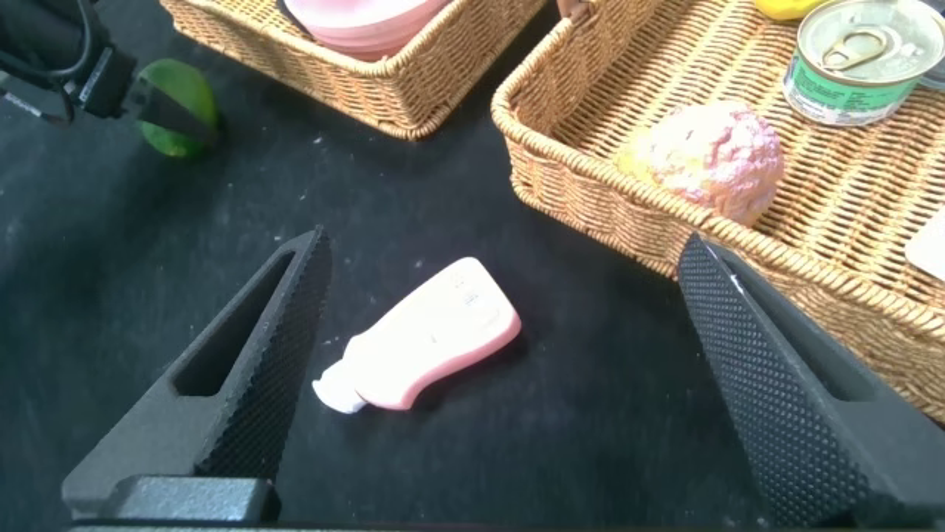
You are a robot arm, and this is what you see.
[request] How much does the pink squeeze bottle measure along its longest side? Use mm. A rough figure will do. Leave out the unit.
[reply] 111
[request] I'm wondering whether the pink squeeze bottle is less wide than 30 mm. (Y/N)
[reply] N.
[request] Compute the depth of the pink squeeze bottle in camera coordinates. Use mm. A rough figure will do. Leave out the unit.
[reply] 254
